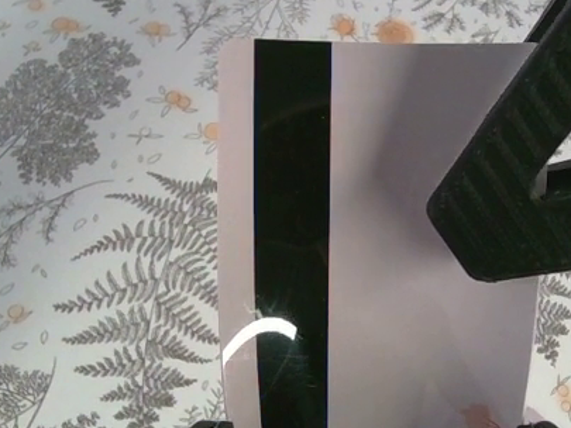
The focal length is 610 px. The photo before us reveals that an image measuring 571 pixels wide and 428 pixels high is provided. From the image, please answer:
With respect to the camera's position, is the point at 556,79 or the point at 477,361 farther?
the point at 477,361

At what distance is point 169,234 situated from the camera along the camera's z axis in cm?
36.8

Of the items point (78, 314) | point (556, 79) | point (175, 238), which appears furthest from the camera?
point (175, 238)

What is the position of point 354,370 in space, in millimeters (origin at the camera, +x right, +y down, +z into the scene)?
(12, 26, 101)

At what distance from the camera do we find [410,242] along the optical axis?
0.10 meters

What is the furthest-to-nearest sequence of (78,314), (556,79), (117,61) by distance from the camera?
(117,61) > (78,314) > (556,79)

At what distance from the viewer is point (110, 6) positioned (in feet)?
1.47

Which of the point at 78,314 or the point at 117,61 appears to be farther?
the point at 117,61

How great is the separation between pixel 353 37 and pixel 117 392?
0.29m

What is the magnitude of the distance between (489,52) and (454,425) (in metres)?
0.06

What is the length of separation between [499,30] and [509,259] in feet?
1.39

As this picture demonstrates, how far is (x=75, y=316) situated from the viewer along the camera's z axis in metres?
0.34

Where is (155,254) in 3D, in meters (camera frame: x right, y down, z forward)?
(-0.073, 0.023, 0.363)

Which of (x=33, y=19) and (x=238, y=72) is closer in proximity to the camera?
(x=238, y=72)

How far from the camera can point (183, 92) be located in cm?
41.6

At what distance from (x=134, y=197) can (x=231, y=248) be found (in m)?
0.29

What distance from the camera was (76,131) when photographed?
398mm

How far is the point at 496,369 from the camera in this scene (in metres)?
0.10

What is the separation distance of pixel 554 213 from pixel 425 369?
0.04 m

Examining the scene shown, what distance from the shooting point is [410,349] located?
100 millimetres

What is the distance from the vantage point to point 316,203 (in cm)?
10.2

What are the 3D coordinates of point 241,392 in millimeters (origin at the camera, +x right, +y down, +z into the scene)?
(-7, 30, 104)

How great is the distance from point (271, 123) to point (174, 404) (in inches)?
10.06
